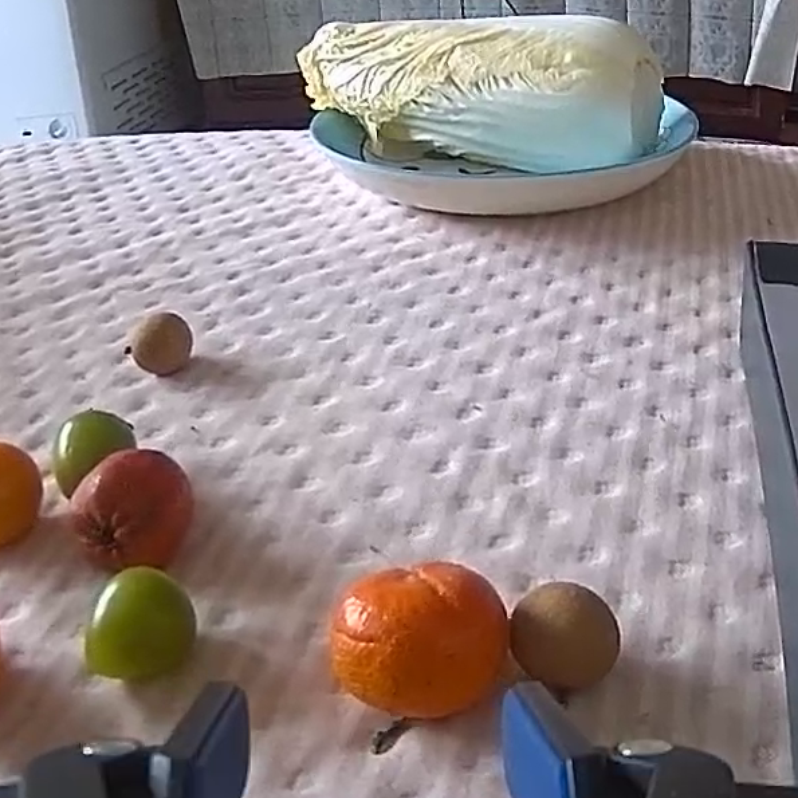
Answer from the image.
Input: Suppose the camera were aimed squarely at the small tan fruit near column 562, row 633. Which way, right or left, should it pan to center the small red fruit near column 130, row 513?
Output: Left.
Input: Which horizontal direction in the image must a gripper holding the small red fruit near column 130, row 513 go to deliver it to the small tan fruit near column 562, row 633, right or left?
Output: Right.
